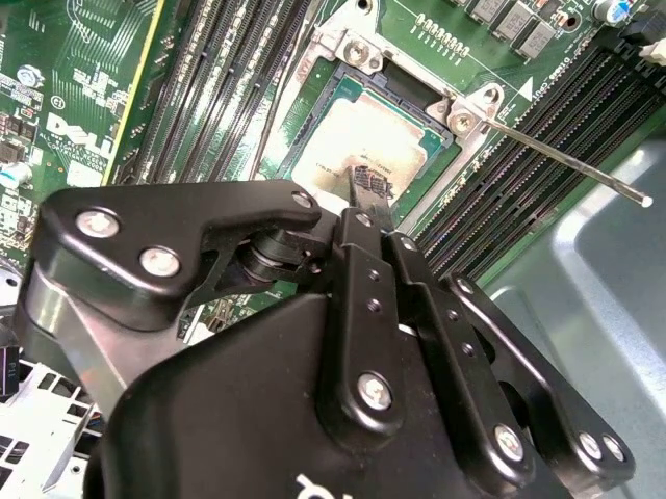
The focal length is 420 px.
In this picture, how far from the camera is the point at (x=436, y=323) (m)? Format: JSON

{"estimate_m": 0.09}

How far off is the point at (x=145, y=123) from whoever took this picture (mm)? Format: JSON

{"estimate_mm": 149}

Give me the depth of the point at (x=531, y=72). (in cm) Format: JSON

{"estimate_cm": 15}

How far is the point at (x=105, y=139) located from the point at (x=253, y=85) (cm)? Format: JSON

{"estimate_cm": 7}

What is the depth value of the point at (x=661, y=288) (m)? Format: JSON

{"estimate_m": 0.13}

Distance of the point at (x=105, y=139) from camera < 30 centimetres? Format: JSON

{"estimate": true}

